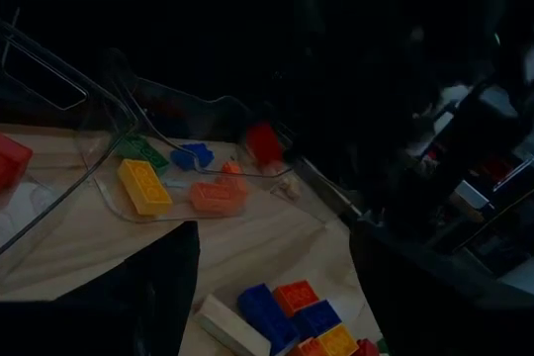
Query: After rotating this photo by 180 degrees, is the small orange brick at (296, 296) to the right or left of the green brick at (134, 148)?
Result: left
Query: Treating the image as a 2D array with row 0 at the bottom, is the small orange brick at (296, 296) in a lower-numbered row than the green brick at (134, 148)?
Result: yes
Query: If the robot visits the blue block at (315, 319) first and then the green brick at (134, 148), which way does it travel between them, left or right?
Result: left
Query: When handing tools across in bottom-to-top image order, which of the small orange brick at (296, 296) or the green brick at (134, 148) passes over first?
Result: the small orange brick
